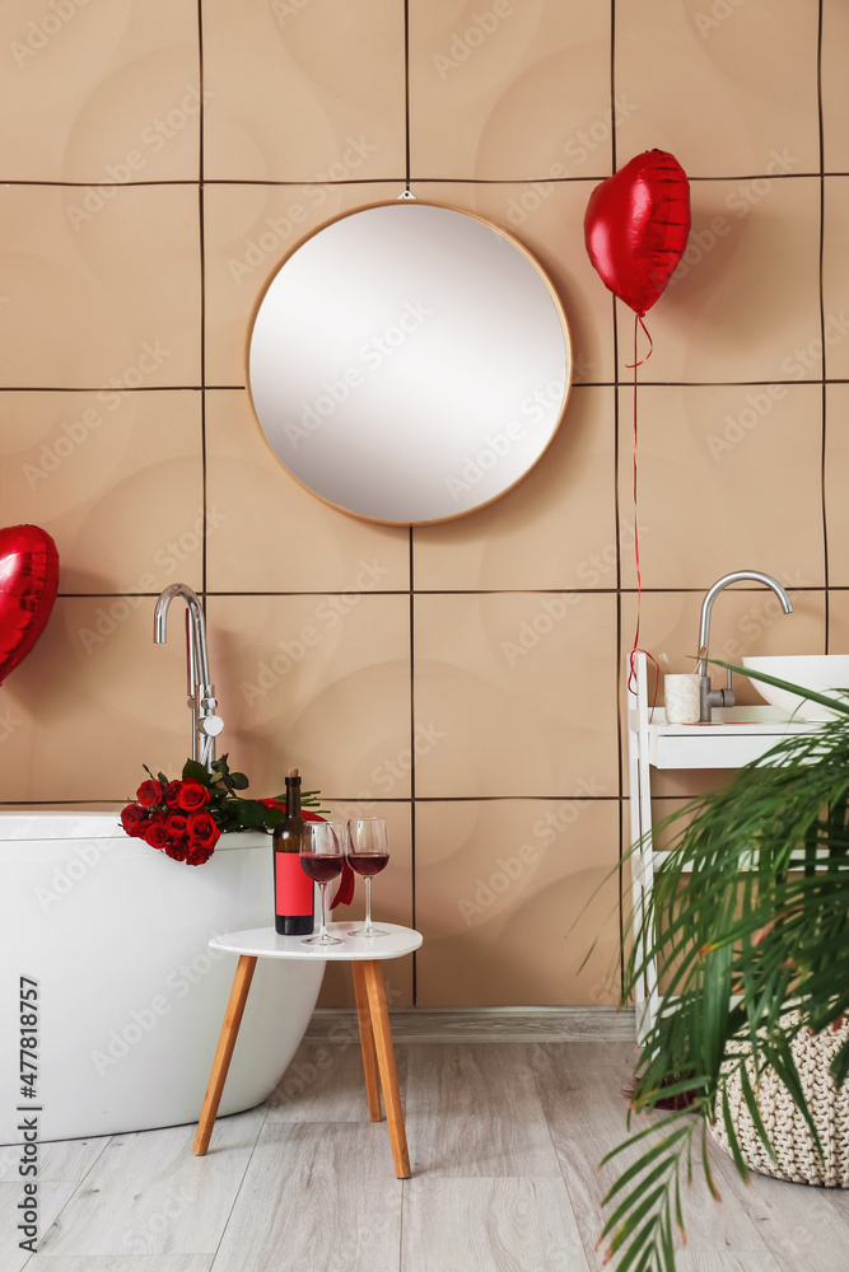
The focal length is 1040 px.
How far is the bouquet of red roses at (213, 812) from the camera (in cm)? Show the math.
Opposite edges: (120, 812), (284, 812)
Physical size ≈ 30.6 cm
Size in the image = 284 - 120 = 164 px
Depth = focal length · physical size / size in the image = 1040 · 30.6 / 164 = 194.0 cm
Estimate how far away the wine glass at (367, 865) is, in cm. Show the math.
Opposite edges: (364, 818), (374, 936)
Physical size ≈ 21.1 cm
Size in the image = √((374 - 364)² + (936 - 818)²) = 118 px
Depth = focal length · physical size / size in the image = 1040 · 21.1 / 118 = 186.0 cm
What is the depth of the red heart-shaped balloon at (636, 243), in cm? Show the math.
Opposite edges: (640, 154), (641, 316)
Physical size ≈ 34.7 cm
Size in the image = √((641 - 640)² + (316 - 154)²) = 162 px
Depth = focal length · physical size / size in the image = 1040 · 34.7 / 162 = 222.8 cm
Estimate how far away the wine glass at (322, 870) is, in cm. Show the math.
Opposite edges: (323, 821), (323, 947)
Physical size ≈ 22.0 cm
Size in the image = 947 - 821 = 126 px
Depth = focal length · physical size / size in the image = 1040 · 22.0 / 126 = 181.6 cm
